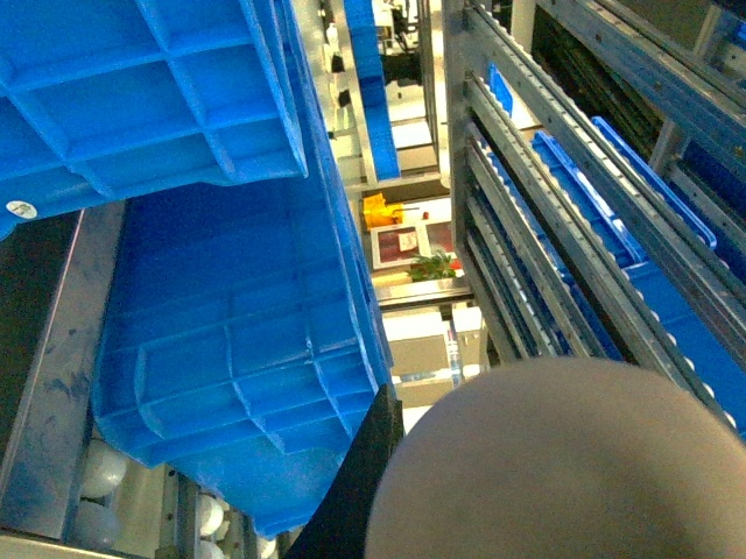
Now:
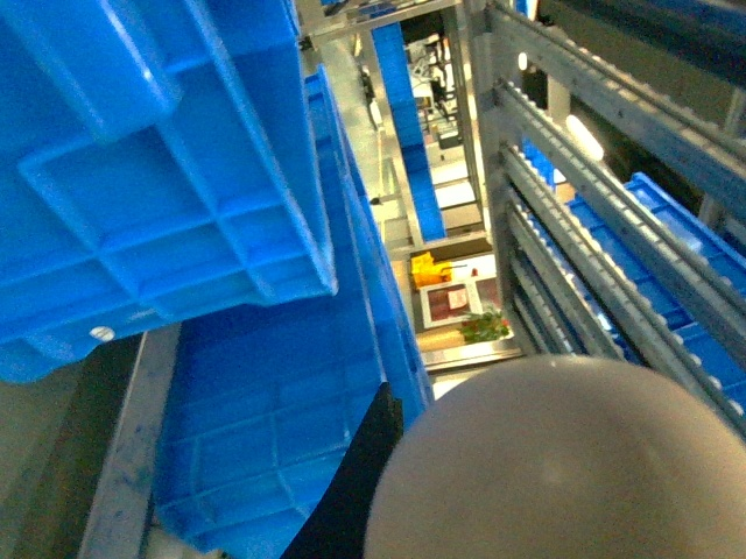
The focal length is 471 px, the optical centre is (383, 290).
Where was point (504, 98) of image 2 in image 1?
[475, 22]
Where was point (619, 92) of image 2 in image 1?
[599, 13]
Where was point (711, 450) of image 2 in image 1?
on the gripper
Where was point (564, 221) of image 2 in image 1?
[526, 157]
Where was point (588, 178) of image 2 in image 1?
[555, 110]
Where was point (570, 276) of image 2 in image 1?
[526, 214]
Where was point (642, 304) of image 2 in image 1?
[595, 241]
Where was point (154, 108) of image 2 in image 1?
out of view
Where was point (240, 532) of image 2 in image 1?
[191, 446]
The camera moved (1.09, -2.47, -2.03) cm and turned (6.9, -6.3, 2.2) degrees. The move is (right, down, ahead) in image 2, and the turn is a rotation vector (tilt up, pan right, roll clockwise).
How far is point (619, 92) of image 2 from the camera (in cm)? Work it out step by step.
In image 1: (599, 13)
Lens distortion: small
Corrected for the turn = (599, 13) rotated by (-6.9, 6.3, -2.2) degrees = (639, 63)
Shift in y = 63 - 92 = -29 px
Pixels from centre = 63 - 290 = -227 px
Depth = (focal length · move down - pixels from centre · move ahead) / shift = (471 · (-2.47) - (-227) · (-2.03)) / (-29) = (-1163.37 - 460.81) / (-29) = -1624.18 / (-29) = 56.0 cm
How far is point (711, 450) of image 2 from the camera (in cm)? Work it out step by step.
In image 1: it moves with the camera, so can't triangulate
Depth by eye ≈ 6.7 cm
